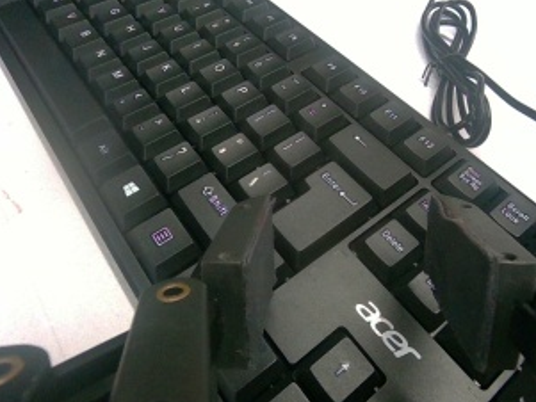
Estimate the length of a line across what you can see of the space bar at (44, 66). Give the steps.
Physical size ≈ 1.7 cm
Endpoints: (30, 75), (64, 55)
Apparent size = sqrt((64 - 30)^2 + (75 - 55)^2) = 39 px
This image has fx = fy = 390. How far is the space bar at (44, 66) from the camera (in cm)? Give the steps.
Depth = focal length * physical size / apparent size = 390 * 1.7 / 39 = 17.0 cm
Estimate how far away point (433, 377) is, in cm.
10.8
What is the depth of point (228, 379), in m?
0.10
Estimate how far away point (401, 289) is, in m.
0.12
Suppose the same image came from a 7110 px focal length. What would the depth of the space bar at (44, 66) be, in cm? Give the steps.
Depth = focal length * physical size / apparent size = 7110 * 1.7 / 39 = 309.9 cm
